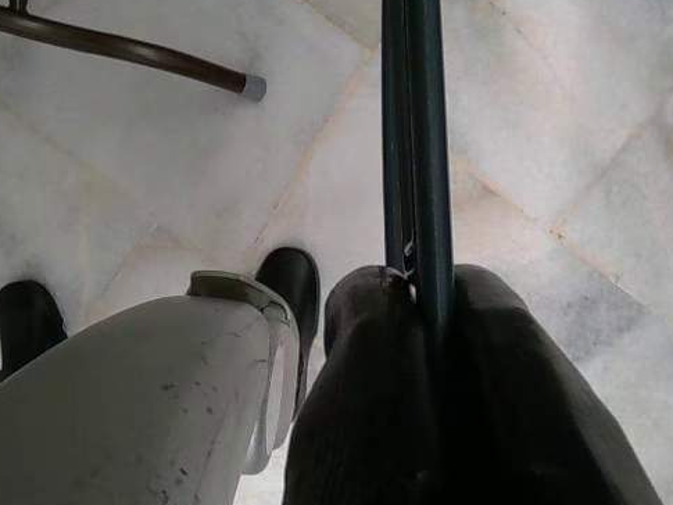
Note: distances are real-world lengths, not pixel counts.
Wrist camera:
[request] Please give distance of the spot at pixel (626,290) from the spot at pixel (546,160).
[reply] Around 17.1 centimeters
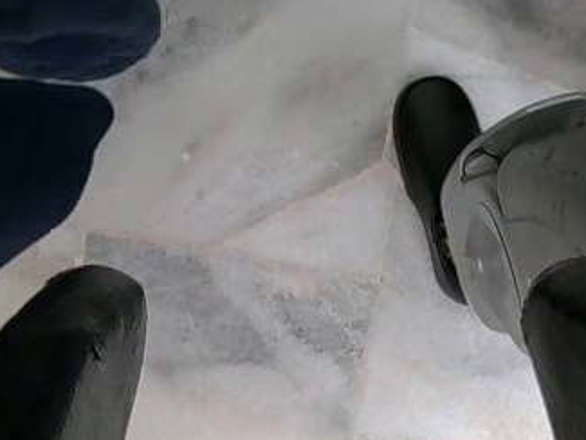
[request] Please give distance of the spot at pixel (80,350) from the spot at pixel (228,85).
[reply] Around 54.3 centimeters
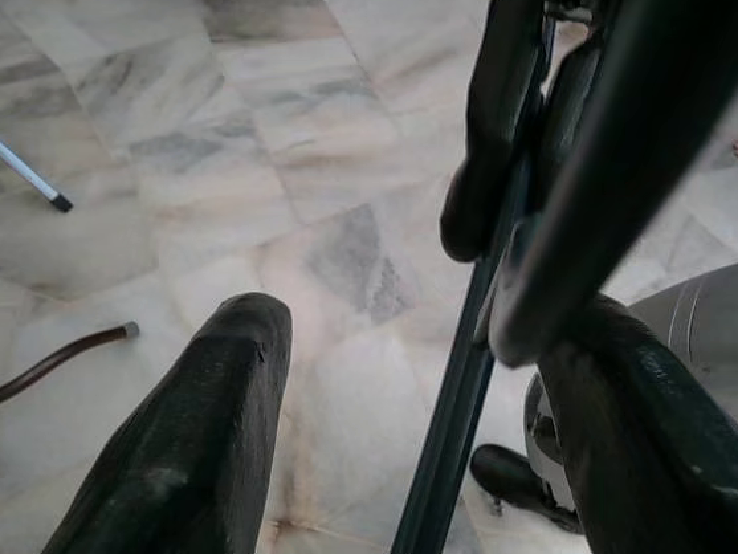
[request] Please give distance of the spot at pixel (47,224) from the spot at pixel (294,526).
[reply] Around 74.7 centimeters
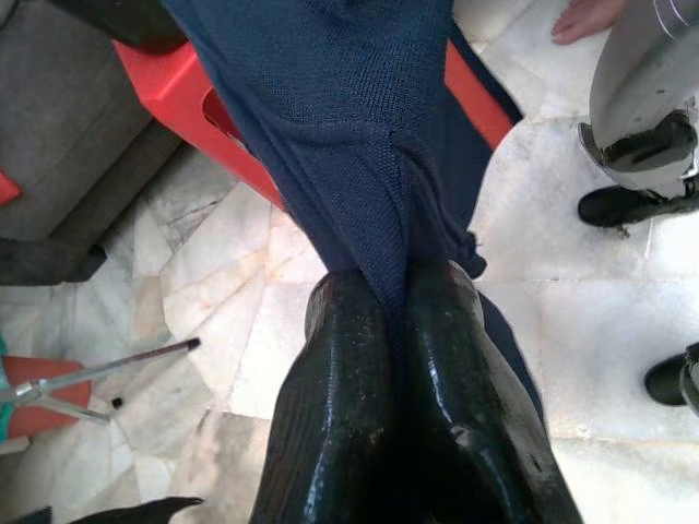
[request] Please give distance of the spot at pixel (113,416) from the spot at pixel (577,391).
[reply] Around 117.4 centimeters
